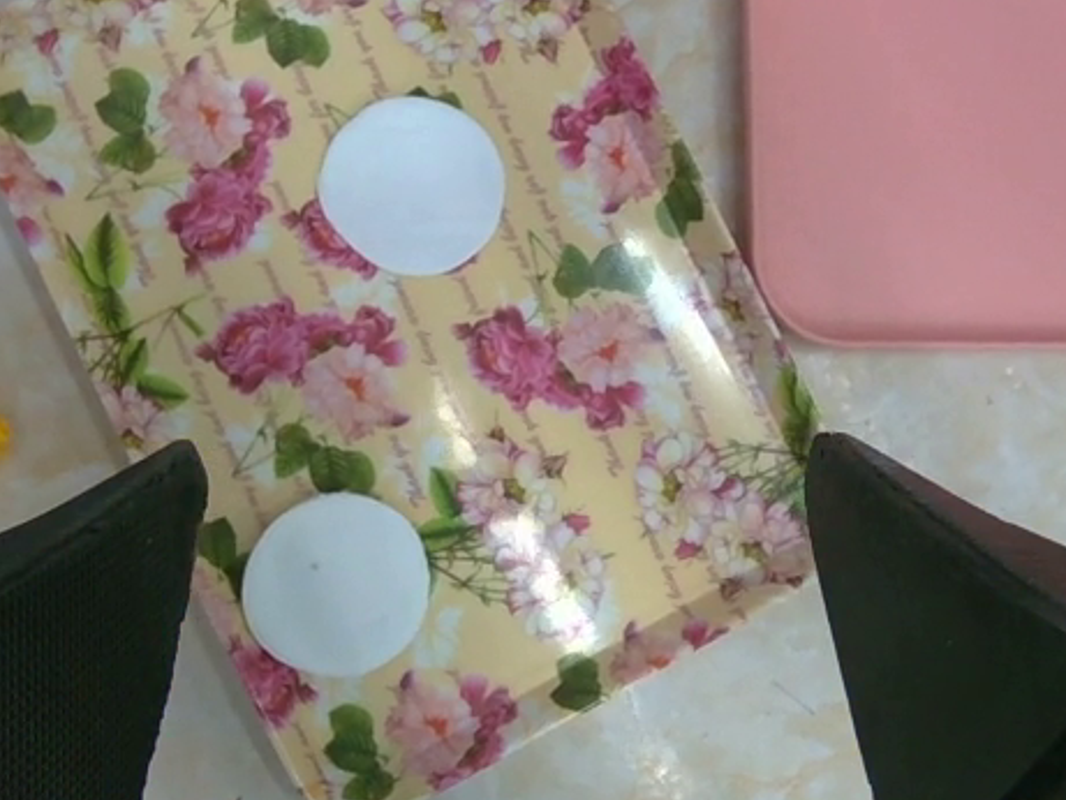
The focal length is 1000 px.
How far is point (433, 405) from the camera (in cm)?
34.7
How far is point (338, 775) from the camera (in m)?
0.333
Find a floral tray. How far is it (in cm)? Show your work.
Position in the image: (553, 394)
Opposite edges: (127, 445), (694, 168)
Size in pixels = sqrt((694 - 127)^2 + (445 - 168)^2) = 631 px
Real size: about 21.5 cm
Depth = focal length * real size / size in pixels = 1000 * 21.5 / 631 = 34.1 cm
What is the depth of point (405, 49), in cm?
35.7
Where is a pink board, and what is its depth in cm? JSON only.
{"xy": [1023, 128], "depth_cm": 38.3}
